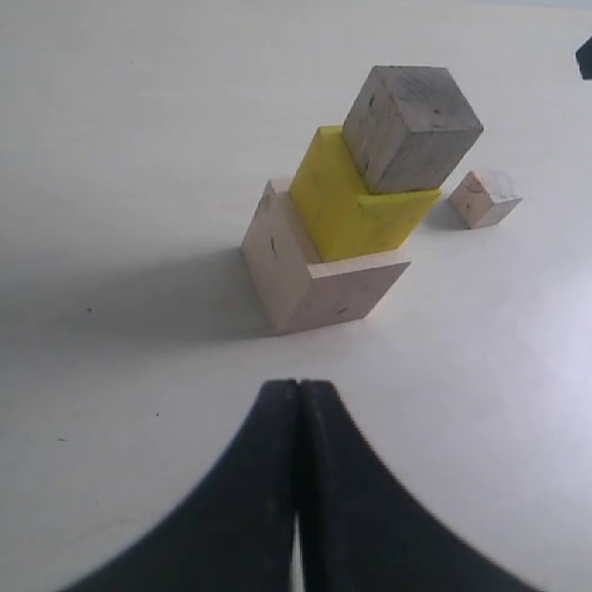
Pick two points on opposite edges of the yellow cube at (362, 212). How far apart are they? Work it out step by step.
True span ≈ 8.2 cm
Edge pixels: (297, 171), (405, 239)
Span in pixels = sqrt((405 - 297)^2 + (239 - 171)^2) = 128 px
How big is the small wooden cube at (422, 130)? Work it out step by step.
True span ≈ 7.7 cm
Edge pixels: (344, 130), (483, 130)
Span in pixels = 483 - 344 = 139 px
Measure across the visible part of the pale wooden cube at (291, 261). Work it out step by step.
True span ≈ 10.7 cm
Edge pixels: (247, 233), (369, 310)
Span in pixels = sqrt((369 - 247)^2 + (310 - 233)^2) = 144 px
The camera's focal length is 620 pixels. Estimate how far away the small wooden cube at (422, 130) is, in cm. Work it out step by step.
Depth = focal length * true span / span in pixels = 620 * 7.7 / 139 = 34.3 cm
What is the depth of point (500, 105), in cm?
70.9
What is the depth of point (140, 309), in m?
0.42
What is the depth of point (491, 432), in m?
0.45
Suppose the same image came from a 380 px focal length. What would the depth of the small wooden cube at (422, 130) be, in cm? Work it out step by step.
Depth = focal length * true span / span in pixels = 380 * 7.7 / 139 = 21.1 cm
